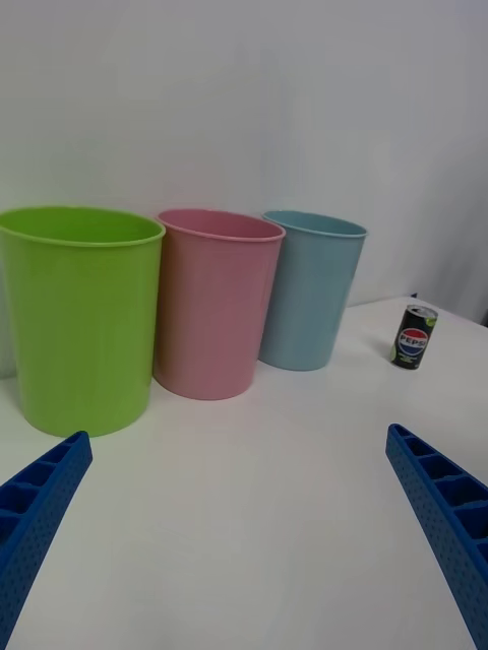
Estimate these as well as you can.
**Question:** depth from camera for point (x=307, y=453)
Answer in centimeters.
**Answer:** 46.2

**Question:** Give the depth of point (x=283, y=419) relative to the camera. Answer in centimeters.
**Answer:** 51.8

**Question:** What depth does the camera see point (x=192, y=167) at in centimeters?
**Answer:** 55.9

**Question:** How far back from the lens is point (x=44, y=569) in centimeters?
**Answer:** 30.7

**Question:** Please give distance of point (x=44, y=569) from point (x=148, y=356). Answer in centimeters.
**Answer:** 22.4

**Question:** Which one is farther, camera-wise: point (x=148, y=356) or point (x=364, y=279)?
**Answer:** point (x=364, y=279)

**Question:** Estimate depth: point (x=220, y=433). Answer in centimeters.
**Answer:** 47.8

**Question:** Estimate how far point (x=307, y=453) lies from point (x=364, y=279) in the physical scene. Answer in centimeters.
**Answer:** 57.3

